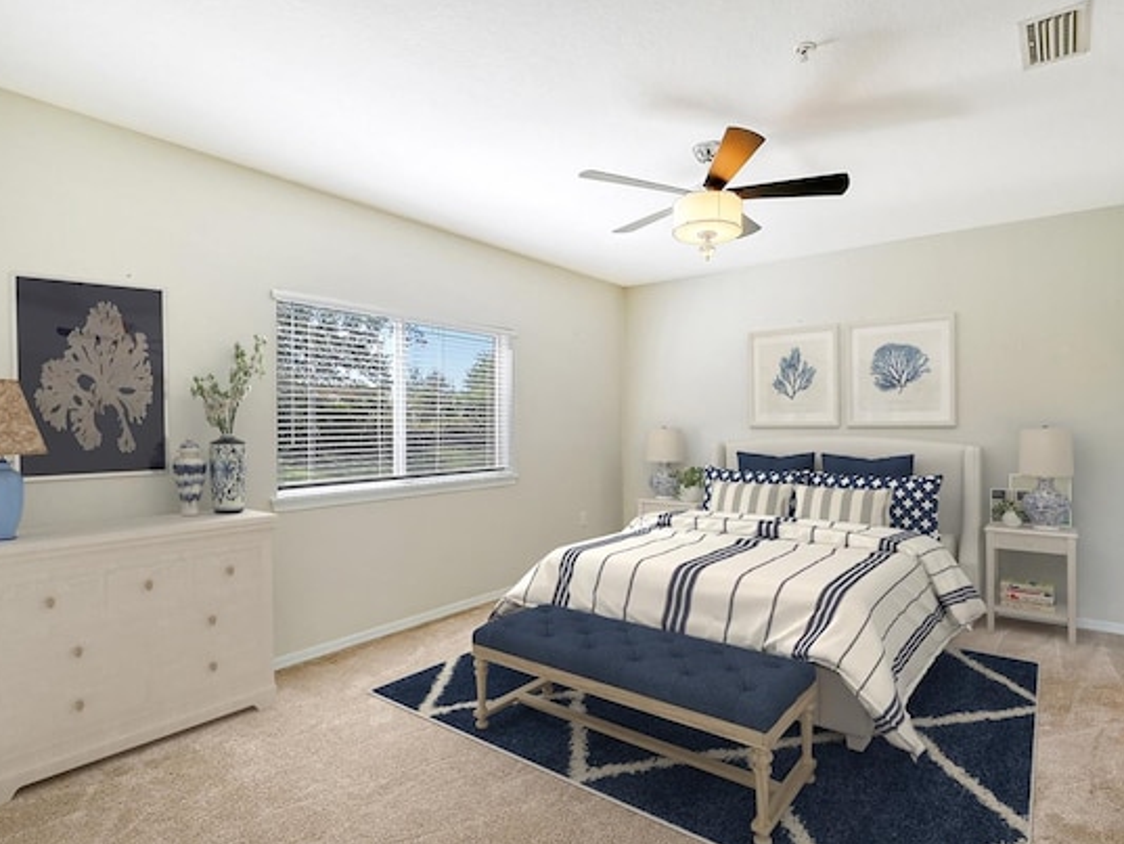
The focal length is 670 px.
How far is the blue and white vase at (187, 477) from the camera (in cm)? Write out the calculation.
Opposite edges: (189, 439), (189, 515)
True size ≈ 33.7 cm
Apparent size = 515 − 439 = 76 px
Distance from the camera = focal length × true size ÷ apparent size = 670 × 33.7 ÷ 76 = 297.1 cm
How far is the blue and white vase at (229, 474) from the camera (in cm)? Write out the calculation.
Opposite edges: (227, 434), (227, 513)
True size ≈ 36.0 cm
Apparent size = 513 − 434 = 79 px
Distance from the camera = focal length × true size ÷ apparent size = 670 × 36.0 ÷ 79 = 305.3 cm
